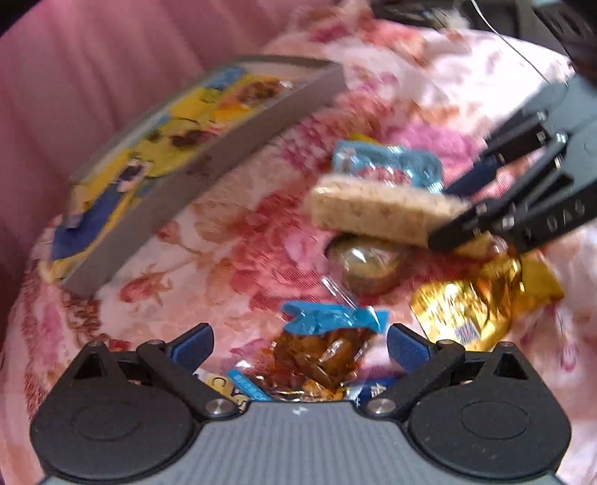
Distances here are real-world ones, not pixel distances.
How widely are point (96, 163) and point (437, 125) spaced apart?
1.587 ft

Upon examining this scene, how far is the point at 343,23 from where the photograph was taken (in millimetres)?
388

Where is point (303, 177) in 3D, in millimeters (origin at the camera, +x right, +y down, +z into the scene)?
(3, -76, 250)

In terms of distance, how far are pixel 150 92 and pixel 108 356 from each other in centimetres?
59.4

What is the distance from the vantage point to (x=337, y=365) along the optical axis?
0.142m

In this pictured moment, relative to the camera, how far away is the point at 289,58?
28.7cm

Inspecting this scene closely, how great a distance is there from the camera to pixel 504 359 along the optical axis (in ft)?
0.244

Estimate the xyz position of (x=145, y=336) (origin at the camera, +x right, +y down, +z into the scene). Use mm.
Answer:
(-132, 66, 203)

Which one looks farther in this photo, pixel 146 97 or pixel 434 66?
pixel 146 97

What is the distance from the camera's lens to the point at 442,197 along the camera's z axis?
163mm

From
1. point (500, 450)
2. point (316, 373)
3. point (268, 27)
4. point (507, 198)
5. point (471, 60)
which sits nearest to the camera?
point (500, 450)

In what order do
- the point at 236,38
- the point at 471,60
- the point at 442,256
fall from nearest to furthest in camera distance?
1. the point at 442,256
2. the point at 471,60
3. the point at 236,38

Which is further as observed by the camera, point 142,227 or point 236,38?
point 236,38

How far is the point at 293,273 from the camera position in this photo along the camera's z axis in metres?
0.205

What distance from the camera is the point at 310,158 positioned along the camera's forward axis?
0.251 meters

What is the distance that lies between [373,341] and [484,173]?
12.9 centimetres

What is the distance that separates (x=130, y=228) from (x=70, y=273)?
0.074 m

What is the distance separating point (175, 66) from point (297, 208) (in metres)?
0.491

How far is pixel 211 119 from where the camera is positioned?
31.0cm

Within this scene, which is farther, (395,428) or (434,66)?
(434,66)

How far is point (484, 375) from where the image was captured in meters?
0.063

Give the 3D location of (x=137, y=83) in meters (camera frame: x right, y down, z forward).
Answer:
(-0.337, -0.362, 0.410)

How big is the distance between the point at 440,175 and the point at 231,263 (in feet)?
0.591
